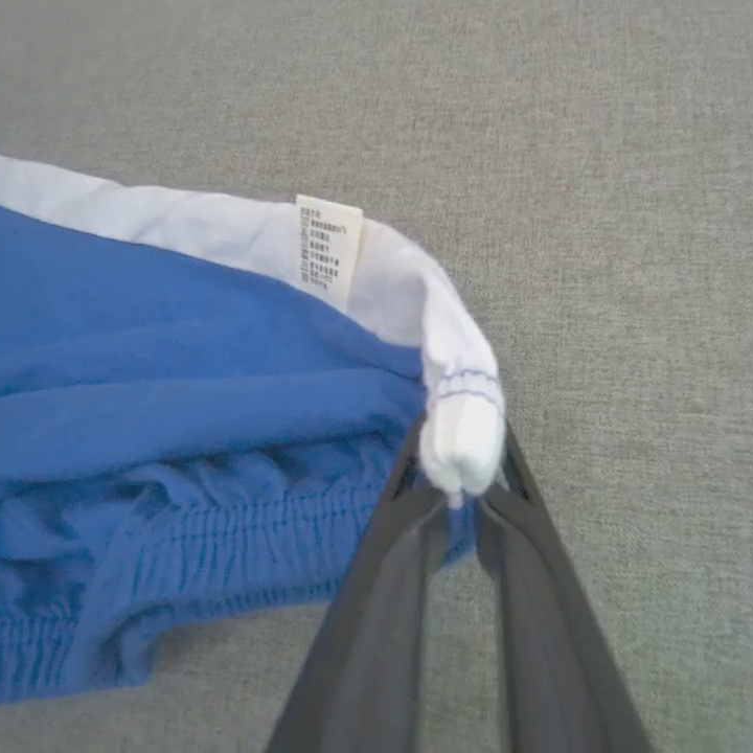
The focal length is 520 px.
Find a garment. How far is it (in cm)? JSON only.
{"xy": [89, 419], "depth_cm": 13.0}
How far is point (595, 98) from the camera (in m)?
0.168
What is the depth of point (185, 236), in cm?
16.8
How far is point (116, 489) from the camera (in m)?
0.129
